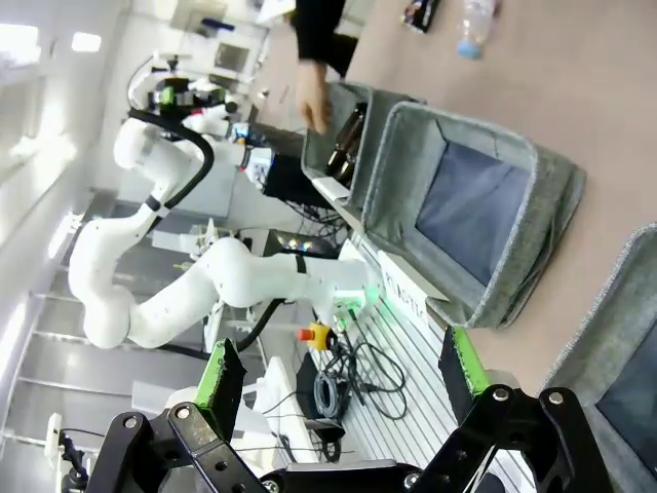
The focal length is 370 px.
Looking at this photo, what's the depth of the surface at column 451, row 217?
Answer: 21.3 inches
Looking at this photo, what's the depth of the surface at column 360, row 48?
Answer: 34.7 inches
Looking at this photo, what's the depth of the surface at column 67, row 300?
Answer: 119.9 inches
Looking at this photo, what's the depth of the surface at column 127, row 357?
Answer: 113.4 inches
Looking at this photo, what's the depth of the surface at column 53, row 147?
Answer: 118.3 inches
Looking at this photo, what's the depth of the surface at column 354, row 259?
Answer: 39.5 inches
